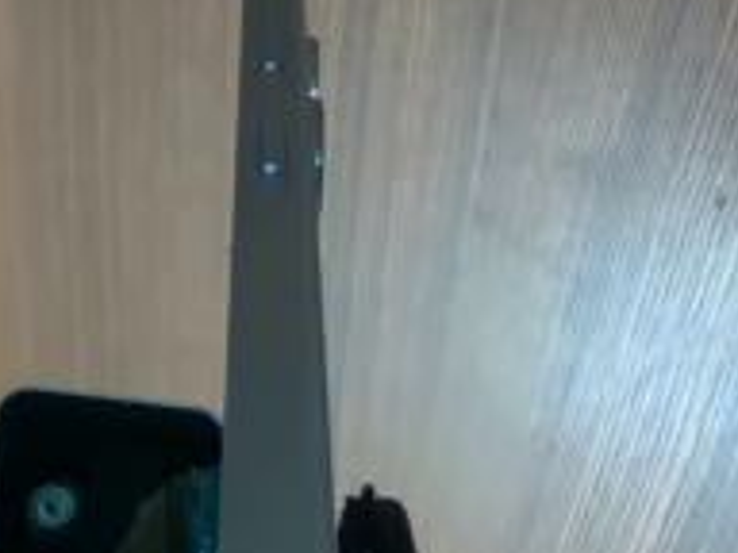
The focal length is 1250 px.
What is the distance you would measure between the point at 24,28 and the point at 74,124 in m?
0.047

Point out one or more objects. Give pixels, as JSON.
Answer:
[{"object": "phone", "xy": [282, 328]}]

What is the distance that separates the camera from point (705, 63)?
1.168ft

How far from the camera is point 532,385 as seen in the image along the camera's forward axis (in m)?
0.443

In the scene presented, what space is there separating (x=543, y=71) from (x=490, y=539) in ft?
0.634

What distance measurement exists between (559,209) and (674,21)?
0.075m

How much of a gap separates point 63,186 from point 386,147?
19.5 centimetres

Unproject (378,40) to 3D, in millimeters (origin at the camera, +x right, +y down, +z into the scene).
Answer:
(2, -80, 424)

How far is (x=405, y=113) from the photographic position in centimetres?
42.9

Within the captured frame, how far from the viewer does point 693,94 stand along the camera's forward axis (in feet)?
1.188

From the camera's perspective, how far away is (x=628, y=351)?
41.2 centimetres

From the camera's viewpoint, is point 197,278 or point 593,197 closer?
point 593,197

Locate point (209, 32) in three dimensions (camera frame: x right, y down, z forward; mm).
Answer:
(-61, -93, 472)

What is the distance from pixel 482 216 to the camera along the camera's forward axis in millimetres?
427

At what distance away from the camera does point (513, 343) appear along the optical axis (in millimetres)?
442

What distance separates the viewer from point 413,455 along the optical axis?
49.6cm

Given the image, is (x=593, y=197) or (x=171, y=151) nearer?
(x=593, y=197)
